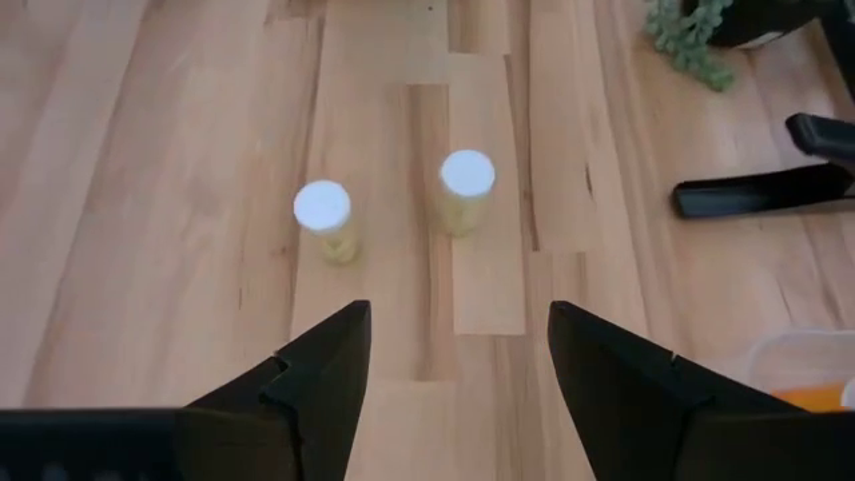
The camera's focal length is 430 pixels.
So that the arms' paths don't cross, which object should the right-hand arm in the image handle, the white-capped bottle at (322, 201) or the white round cap at (468, 173)? the white round cap
Which side of the white round cap at (468, 173) is the midpoint between the white round cap at (468, 173) and the white-capped bottle at (322, 201), right or left? left
